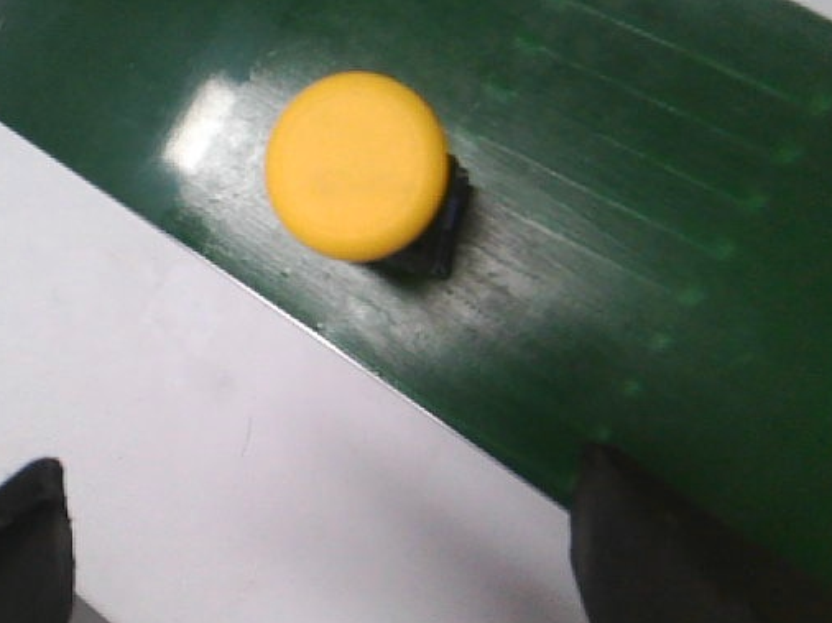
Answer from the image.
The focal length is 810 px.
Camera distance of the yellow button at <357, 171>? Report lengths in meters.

0.159 m.

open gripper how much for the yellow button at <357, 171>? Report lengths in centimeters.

I'd estimate 3.7 cm.

